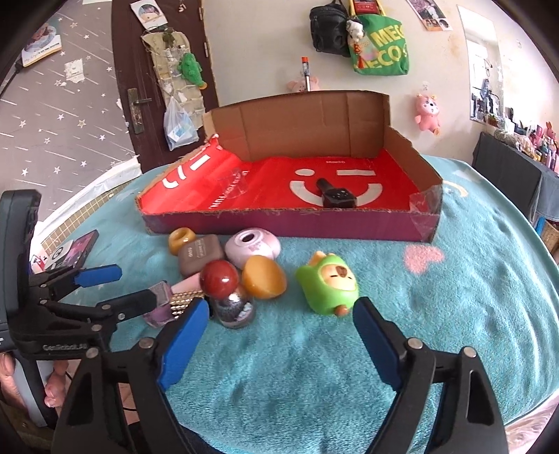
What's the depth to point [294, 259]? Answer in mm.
199
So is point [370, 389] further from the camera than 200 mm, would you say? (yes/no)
No
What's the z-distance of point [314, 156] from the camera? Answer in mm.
406
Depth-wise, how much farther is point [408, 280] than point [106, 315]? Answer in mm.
59
